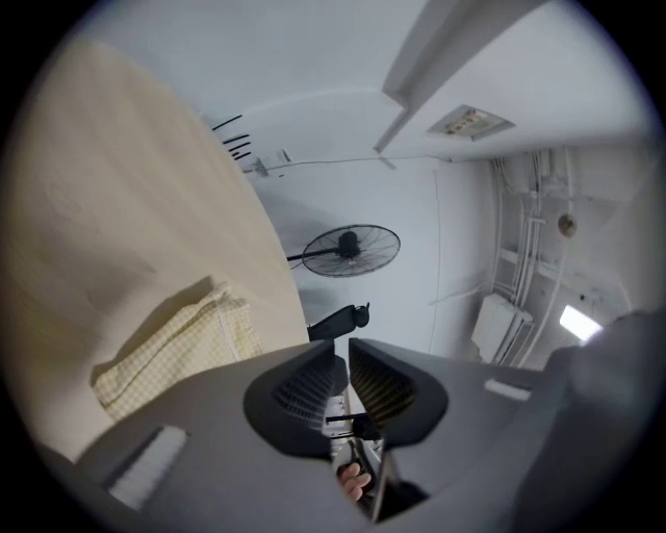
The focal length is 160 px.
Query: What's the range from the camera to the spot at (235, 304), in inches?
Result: 6.6 inches
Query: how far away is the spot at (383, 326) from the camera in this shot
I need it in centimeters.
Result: 193.8 centimeters
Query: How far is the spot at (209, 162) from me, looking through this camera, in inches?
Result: 7.8 inches
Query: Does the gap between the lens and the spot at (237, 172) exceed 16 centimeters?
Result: yes
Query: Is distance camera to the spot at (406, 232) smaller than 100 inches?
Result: yes
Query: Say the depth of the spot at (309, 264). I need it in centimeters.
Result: 133.8 centimeters
